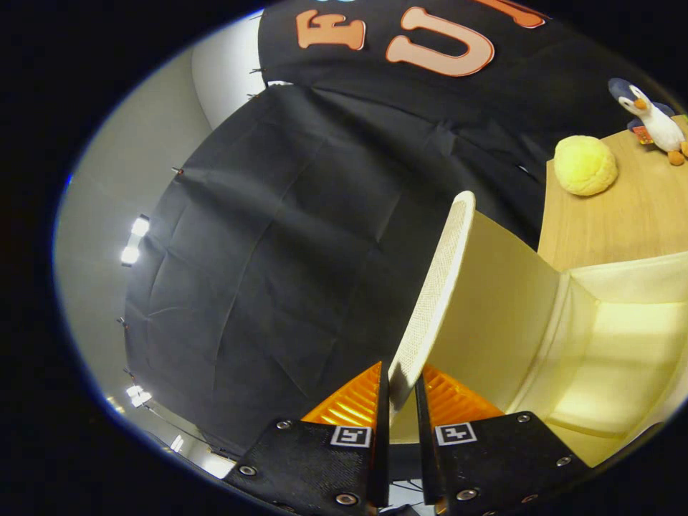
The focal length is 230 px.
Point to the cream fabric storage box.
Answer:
(636, 276)

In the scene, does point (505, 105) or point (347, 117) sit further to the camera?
point (347, 117)

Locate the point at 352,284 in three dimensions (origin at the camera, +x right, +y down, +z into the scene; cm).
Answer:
(2.4, 9.1, 71.3)

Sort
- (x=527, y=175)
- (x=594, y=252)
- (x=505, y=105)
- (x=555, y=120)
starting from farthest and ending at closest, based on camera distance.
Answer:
(x=527, y=175)
(x=505, y=105)
(x=555, y=120)
(x=594, y=252)

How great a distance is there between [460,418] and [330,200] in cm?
75.5

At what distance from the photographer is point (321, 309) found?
694 mm

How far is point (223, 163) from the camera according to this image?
2.463ft

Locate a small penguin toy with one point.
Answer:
[654, 122]

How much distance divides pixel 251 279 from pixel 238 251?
0.366ft

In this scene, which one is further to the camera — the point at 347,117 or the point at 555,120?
the point at 347,117

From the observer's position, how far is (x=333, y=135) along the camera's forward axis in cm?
80.1

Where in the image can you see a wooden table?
(647,208)

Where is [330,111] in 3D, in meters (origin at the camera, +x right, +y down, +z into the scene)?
(-0.099, -0.684, 0.790)

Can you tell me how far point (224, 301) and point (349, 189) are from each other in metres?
0.581

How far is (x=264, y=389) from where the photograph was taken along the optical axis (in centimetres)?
63.2

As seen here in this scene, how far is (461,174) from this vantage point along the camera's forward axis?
781mm

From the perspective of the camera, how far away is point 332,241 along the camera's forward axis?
0.731 metres

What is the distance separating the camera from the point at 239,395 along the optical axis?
61.9 cm

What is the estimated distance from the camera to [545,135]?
52.2cm

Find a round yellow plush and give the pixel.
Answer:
[585, 165]

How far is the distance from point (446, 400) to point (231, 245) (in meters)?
0.756
